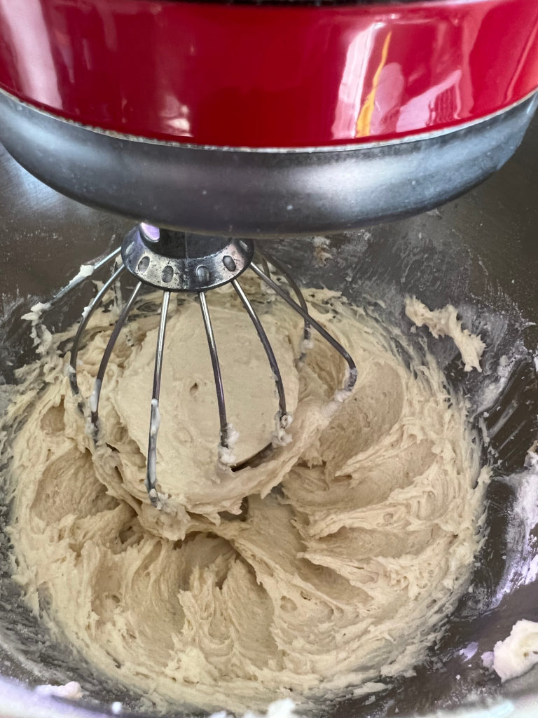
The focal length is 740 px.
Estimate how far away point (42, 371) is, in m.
0.339
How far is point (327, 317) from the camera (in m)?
0.364
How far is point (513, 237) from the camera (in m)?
0.298
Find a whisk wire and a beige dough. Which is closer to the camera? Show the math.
Whisk wire: pixel (155, 405), depth ≈ 24.8 cm
Beige dough: pixel (295, 538), depth ≈ 31.1 cm
Depths: 24.8 < 31.1
Answer: whisk wire
